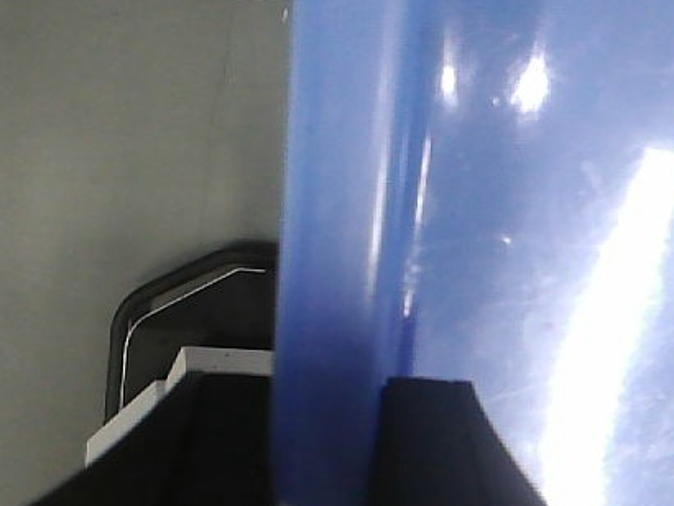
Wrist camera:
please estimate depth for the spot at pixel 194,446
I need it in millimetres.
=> That's 95 mm.
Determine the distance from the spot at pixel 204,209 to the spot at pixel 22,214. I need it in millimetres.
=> They're about 226 mm apart.
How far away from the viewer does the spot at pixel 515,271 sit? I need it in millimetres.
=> I'd estimate 144 mm.
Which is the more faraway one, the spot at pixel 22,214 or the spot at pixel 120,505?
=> The spot at pixel 22,214 is further away.
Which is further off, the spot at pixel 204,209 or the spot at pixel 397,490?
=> The spot at pixel 204,209, by depth.
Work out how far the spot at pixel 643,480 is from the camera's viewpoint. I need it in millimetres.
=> It's roughly 158 mm from the lens.
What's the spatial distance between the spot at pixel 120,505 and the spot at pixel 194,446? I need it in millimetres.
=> Estimated: 16 mm.
